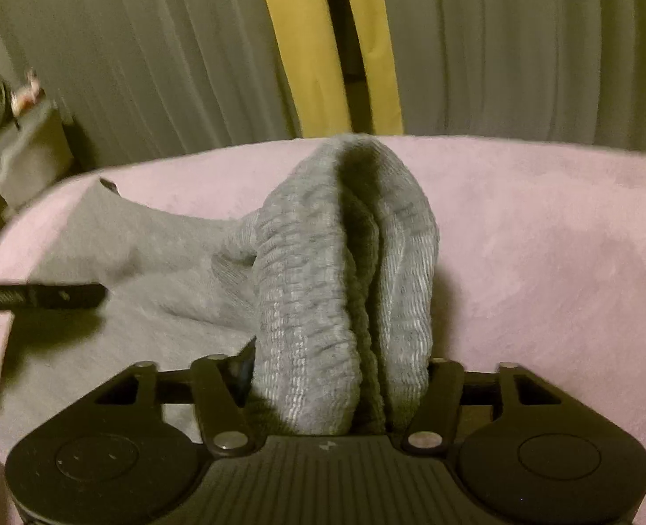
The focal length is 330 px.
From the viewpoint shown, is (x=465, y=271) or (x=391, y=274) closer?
(x=391, y=274)

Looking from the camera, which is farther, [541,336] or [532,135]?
[532,135]

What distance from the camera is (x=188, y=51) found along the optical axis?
0.869 metres

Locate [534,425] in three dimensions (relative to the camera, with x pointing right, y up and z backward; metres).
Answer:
(0.045, -0.035, -0.052)

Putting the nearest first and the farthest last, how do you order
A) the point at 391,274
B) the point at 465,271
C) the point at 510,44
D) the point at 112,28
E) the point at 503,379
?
the point at 503,379 < the point at 391,274 < the point at 465,271 < the point at 510,44 < the point at 112,28

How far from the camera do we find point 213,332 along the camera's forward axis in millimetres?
168

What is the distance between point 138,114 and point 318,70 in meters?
0.790

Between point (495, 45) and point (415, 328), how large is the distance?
0.949 m

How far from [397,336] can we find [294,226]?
0.047 m

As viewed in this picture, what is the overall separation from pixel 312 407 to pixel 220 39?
1107 mm

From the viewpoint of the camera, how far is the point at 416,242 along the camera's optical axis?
0.108 metres

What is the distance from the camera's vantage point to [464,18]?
640 millimetres

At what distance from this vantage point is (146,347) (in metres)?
0.169

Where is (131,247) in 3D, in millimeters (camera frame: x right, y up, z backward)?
(-151, 12, -227)

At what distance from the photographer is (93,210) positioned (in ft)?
0.765

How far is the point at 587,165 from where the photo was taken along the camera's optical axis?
0.250 meters

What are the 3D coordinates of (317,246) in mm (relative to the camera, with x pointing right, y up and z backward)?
(-2, 4, -92)

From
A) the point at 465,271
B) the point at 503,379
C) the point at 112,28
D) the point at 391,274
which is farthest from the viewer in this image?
the point at 112,28

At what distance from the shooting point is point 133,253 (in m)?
0.225

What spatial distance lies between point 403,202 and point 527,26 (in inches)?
37.01

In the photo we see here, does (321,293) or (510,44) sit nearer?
(321,293)

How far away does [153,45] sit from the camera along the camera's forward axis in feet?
2.816

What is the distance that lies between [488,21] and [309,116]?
62.0 cm
